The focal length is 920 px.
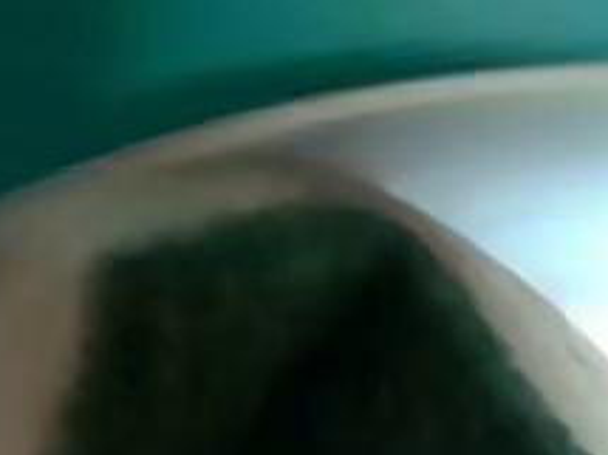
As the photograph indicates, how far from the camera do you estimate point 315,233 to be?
0.254ft

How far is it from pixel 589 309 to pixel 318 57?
3.6cm

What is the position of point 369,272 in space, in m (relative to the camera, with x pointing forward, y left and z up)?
(0.079, -0.005, -0.004)

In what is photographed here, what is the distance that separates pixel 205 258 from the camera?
7.4cm

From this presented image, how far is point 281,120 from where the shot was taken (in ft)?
0.270

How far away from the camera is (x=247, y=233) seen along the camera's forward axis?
0.076 metres

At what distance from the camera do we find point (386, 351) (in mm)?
79

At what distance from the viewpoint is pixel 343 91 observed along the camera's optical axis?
0.082m

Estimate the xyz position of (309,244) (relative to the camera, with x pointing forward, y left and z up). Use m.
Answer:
(0.077, 0.000, -0.002)

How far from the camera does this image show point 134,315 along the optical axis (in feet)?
0.233

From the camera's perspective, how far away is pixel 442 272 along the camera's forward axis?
81 millimetres

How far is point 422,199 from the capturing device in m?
0.086

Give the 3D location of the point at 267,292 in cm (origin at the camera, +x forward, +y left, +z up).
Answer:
(7.5, 0.3, -0.5)
